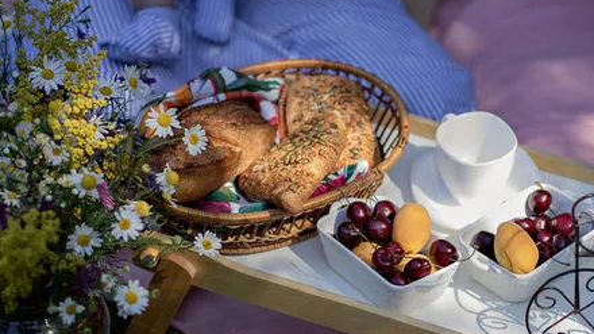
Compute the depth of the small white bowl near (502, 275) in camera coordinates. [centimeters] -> 132.4
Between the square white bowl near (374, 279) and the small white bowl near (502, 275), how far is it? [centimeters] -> 12.0
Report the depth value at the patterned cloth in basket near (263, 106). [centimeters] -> 144.8
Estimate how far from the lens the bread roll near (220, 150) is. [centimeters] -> 134.4
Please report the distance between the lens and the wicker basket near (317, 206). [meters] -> 1.356
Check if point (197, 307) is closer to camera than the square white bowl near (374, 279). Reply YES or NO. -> NO
